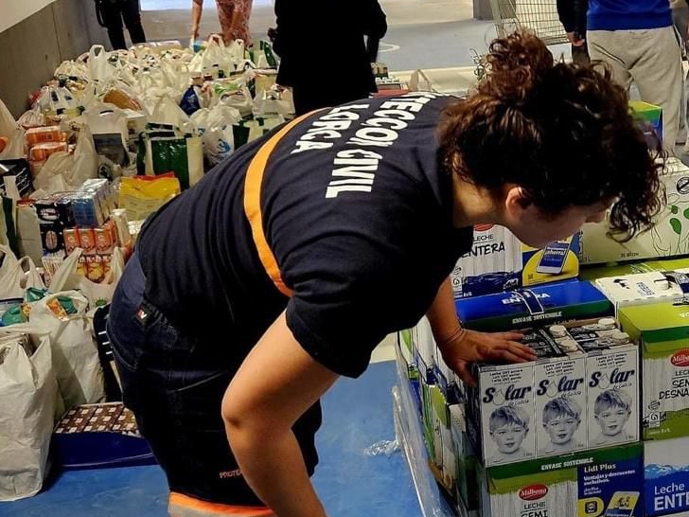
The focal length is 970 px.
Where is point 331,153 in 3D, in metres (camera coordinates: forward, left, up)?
(1.35, 0.02, 0.14)

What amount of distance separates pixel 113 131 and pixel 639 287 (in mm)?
3833

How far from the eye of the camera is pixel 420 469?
2471 millimetres

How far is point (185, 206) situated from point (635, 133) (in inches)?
28.1

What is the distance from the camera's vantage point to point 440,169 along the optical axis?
1.29 m

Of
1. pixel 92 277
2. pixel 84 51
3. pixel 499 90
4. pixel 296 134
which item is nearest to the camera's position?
pixel 499 90

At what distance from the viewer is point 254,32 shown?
11331mm

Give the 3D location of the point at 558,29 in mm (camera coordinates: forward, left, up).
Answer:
(7367, -1668, 1782)

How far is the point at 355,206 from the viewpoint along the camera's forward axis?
1.24 meters

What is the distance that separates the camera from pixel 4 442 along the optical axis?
9.55 feet

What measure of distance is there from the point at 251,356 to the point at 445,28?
10.1 metres

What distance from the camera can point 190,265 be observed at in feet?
4.89

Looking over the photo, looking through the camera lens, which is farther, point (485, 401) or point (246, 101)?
point (246, 101)

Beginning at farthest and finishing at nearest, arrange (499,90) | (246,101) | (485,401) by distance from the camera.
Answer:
(246,101) > (485,401) > (499,90)

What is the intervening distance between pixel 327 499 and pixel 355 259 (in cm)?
163

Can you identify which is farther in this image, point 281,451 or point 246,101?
point 246,101

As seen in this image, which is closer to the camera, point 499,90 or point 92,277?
point 499,90

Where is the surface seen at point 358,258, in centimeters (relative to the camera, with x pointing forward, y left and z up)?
(121, -2, 0)

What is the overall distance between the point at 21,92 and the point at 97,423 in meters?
4.18

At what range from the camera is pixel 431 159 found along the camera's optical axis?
1290mm

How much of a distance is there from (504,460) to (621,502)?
0.26 metres

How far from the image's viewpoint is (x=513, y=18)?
21.0 ft

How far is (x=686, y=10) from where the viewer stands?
5.03 meters
